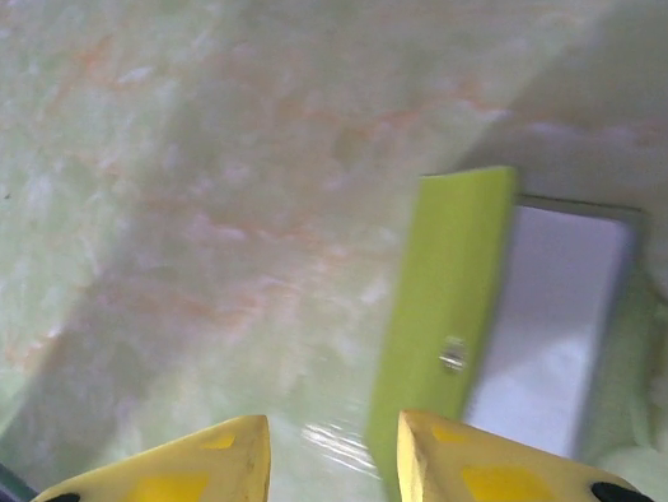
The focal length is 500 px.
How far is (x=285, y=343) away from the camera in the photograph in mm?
233

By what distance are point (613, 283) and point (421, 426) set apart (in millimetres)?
123

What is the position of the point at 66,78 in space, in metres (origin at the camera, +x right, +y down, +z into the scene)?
(-0.180, -0.116, 0.325)

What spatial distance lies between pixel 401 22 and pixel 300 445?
19.4 centimetres

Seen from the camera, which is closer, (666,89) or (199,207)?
(666,89)

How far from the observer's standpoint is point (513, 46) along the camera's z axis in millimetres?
193

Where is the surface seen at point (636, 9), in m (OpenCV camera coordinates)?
(0.107, -0.085, 0.174)

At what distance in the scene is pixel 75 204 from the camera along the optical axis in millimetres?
312

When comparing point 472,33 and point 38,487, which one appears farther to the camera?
point 38,487

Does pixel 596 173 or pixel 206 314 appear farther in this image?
pixel 206 314

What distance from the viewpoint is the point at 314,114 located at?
23.3 centimetres

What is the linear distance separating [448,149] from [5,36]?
35.7cm

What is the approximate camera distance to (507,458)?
7.3 cm

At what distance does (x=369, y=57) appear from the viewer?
221mm

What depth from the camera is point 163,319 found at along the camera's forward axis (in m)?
0.27

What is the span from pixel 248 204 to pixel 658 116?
17.4cm

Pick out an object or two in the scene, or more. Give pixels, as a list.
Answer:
- card holder (442, 306)

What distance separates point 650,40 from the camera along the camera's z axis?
0.562ft
